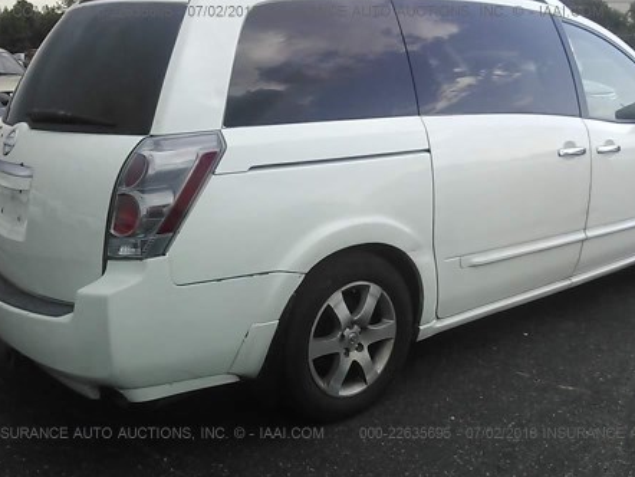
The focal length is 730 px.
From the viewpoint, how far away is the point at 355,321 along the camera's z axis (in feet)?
9.68

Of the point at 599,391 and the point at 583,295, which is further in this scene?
the point at 583,295

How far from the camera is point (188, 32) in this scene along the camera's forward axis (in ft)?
8.53

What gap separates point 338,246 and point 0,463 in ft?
4.91

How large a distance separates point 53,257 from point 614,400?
2.41 m

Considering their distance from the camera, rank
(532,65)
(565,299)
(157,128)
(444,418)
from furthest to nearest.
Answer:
(565,299) > (532,65) > (444,418) > (157,128)

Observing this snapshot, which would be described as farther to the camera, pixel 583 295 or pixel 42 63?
pixel 583 295

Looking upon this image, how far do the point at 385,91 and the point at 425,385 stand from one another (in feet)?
4.43

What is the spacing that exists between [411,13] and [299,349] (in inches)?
61.2

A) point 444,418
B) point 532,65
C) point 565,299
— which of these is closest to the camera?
point 444,418

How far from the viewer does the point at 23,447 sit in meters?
2.85

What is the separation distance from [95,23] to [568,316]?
9.68 feet

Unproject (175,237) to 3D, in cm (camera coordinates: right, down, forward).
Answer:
(-47, 0, 243)

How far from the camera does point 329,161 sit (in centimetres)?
274

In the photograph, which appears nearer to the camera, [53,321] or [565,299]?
[53,321]

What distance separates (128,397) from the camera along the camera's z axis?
2520 mm

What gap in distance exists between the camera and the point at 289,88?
275 centimetres

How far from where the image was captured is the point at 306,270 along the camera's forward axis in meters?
2.69

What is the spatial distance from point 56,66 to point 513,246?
2166 millimetres

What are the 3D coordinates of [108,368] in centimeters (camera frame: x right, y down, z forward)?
(-69, 43, 242)

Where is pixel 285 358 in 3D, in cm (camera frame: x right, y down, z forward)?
(-12, 46, 275)

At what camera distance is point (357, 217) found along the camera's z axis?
9.20ft

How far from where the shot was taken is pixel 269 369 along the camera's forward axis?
275cm
